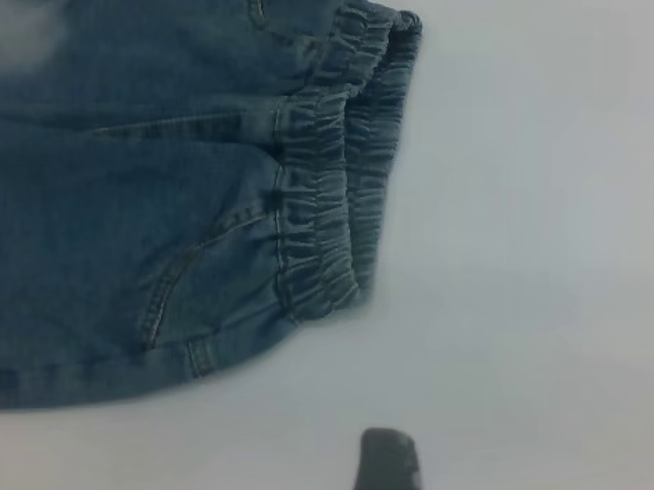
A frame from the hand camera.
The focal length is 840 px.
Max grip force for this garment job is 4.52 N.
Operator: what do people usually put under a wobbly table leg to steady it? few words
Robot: A folded piece of paper or card
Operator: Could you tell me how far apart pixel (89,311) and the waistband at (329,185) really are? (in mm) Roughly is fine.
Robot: 159 mm
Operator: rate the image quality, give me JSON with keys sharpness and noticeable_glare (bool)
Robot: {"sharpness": "somewhat soft", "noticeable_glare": false}
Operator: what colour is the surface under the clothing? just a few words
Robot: White or pale grey
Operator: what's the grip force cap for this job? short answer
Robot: 4.52 N
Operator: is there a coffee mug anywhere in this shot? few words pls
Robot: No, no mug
